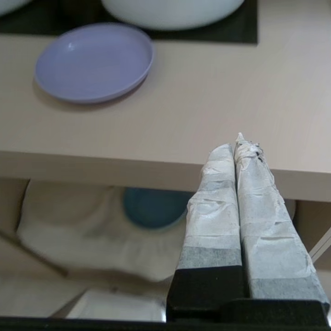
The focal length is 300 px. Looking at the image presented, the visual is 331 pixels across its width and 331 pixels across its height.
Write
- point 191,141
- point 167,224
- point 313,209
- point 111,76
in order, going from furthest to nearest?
point 167,224
point 313,209
point 111,76
point 191,141

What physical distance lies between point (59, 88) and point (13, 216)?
51.9 centimetres

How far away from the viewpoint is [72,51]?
546mm

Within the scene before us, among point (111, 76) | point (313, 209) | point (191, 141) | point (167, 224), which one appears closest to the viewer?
point (191, 141)

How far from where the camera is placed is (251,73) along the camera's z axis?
0.47 metres

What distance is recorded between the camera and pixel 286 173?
1.211 feet

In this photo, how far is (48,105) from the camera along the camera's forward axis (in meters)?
0.48

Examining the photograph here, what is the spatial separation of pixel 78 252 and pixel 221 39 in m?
0.69

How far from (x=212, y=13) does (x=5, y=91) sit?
373 mm

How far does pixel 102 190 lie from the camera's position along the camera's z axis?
2.897 ft

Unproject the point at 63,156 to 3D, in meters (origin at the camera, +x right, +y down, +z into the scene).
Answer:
(-0.137, -0.013, 0.428)

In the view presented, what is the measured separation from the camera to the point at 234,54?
0.49 metres

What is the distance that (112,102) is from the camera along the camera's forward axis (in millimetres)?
470

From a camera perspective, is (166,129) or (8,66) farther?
(8,66)

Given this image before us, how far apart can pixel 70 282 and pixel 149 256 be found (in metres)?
0.57

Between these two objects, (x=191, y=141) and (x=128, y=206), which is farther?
(x=128, y=206)

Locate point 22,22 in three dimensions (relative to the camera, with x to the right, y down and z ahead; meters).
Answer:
(-0.273, -0.277, 0.617)

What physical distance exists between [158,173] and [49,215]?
0.55 m

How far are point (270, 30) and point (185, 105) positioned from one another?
9.14 inches

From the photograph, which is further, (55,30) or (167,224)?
(167,224)

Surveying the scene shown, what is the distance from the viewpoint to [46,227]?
0.85 metres

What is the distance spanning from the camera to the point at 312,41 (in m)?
0.49

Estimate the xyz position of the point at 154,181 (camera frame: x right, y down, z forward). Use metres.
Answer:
(-0.015, 0.024, 0.446)
